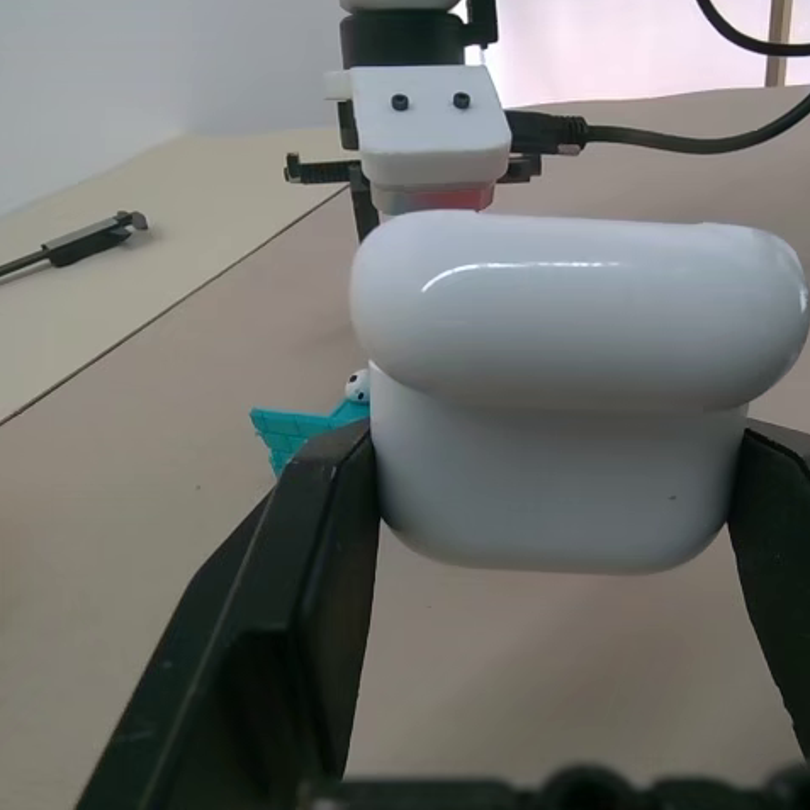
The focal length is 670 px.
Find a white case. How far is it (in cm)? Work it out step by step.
Location: (574, 410)
Edge pixels: (372, 384), (747, 404)
Apparent size = √((747 − 372)² + (404 − 384)²) = 376 px
Physical size ≈ 4.6 cm
Distance from the camera = focal length × physical size ÷ apparent size = 670 × 4.6 ÷ 376 = 8.2 cm
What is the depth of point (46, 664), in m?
0.197
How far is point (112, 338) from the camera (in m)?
0.380
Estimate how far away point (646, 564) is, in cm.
9.1
